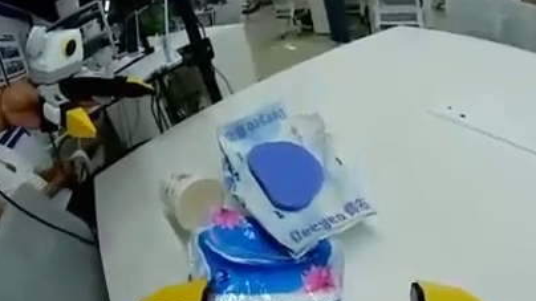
The wipes pack located at x=284, y=174 width? A rough figure will do.
Close to 128 mm.
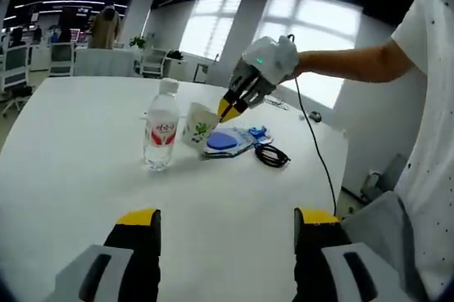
The paper cup width? A rough figure will do.
Close to 54 mm.
